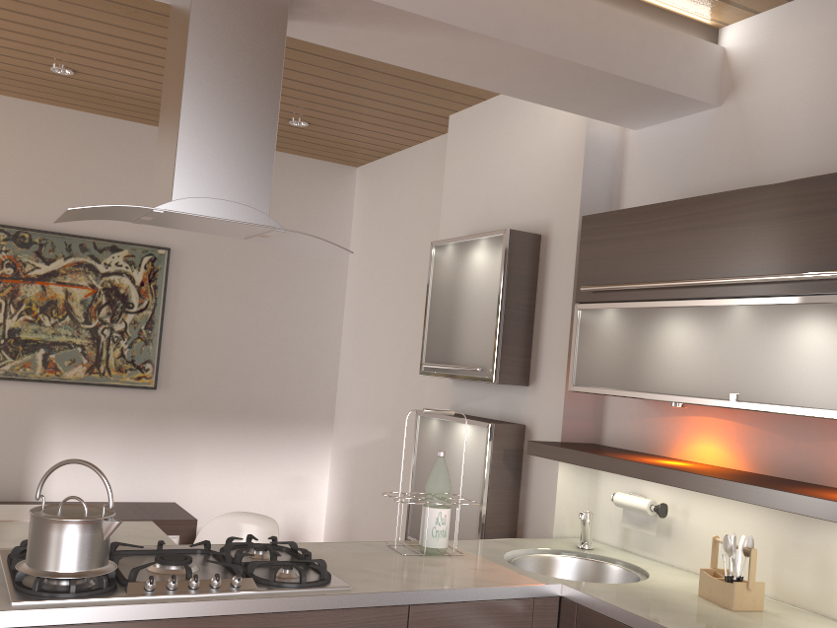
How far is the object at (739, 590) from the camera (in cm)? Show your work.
Opposite edges: (718, 536), (718, 605)
Actual size ~ 19.3 cm
Size in the image = 605 - 536 = 69 px
Focal length ~ 870 px
Depth = focal length * actual size / size in the image = 870 * 19.3 / 69 = 243.3 cm
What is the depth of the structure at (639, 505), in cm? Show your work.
Opposite edges: (611, 497), (668, 511)
Actual size ~ 19.7 cm
Size in the image = sqrt((668 - 611)**2 + (511 - 497)**2) = 59 px
Depth = focal length * actual size / size in the image = 870 * 19.7 / 59 = 290.5 cm
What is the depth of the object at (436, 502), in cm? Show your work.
Opposite edges: (442, 451), (432, 554)
Actual size ~ 32.7 cm
Size in the image = sqrt((442 - 432)**2 + (554 - 451)**2) = 103 px
Depth = focal length * actual size / size in the image = 870 * 32.7 / 103 = 276.2 cm
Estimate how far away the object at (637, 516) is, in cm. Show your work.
Opposite edges: (612, 502), (658, 516)
Actual size ~ 16.2 cm
Size in the image = sqrt((658 - 612)**2 + (516 - 502)**2) = 48 px
Depth = focal length * actual size / size in the image = 870 * 16.2 / 48 = 293.6 cm
